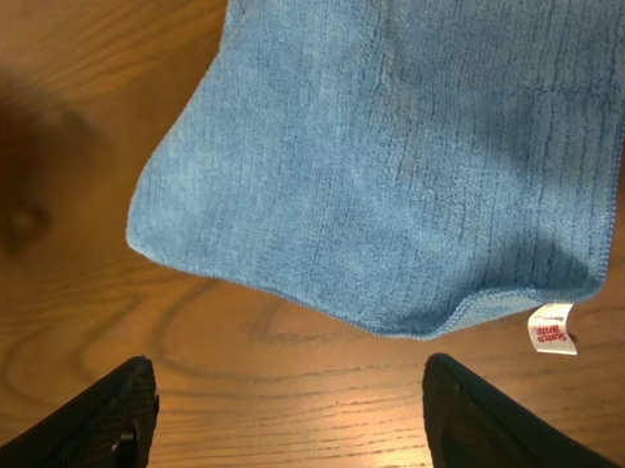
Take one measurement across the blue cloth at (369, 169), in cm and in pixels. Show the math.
True size ≈ 28.7 cm
Opposite edges: (145, 169), (617, 169)
Apparent size = 617 - 145 = 472 px
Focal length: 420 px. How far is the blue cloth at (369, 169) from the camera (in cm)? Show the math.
Depth = focal length × true size / apparent size = 420 × 28.7 / 472 = 25.5 cm
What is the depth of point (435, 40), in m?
0.240
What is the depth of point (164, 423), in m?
0.317
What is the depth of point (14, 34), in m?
0.433
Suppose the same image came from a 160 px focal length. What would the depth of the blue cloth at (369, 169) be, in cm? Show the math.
Depth = focal length × true size / apparent size = 160 × 28.7 / 472 = 9.7 cm
